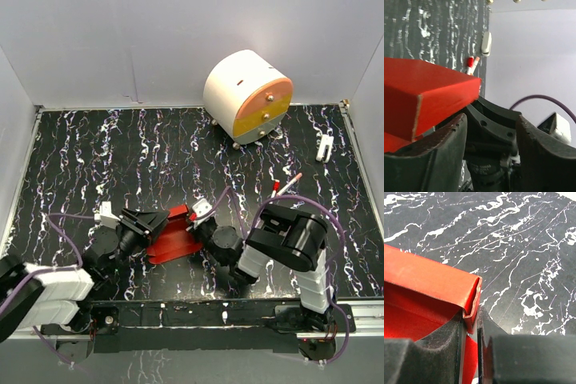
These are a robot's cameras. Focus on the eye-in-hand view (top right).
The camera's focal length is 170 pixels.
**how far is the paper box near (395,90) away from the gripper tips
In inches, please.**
3.1

